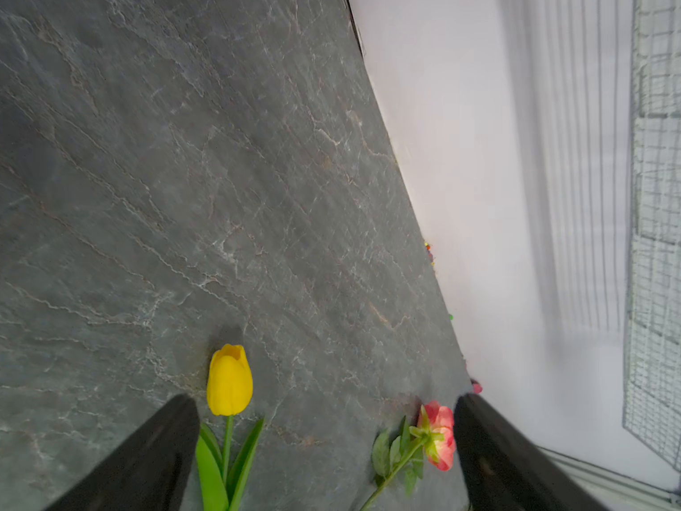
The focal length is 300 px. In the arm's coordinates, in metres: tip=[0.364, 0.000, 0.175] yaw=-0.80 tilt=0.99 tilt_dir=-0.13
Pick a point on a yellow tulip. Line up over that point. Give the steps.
Yellow tulip: pixel (230, 378)
Going straight down, the gripper lands at: (136, 336)
Error right in the picture ≈ 0.052 m
Error up in the picture ≈ -0.032 m
Picture right, in the arm's axes = (cos(yaw), sin(yaw)) = (cos(-0.80), sin(-0.80)) = (0.697, -0.717)
Picture up, in the arm's axes = (-sin(yaw), cos(yaw)) = (0.717, 0.697)
Move = error right × picture right + error up × picture up = 0.052 × (0.697, -0.717) + (-0.032) × (0.717, 0.697) = (0.013, -0.060) m
Goal = tip + move = (0.364, 0.000) + (0.013, -0.060) = (0.377, -0.060) m
Distance to move = √(0.013² + (-0.060)²) = 0.061 m
Lined up before the move (within 0.02 m)? 0.061 ≥ 0.02, so no
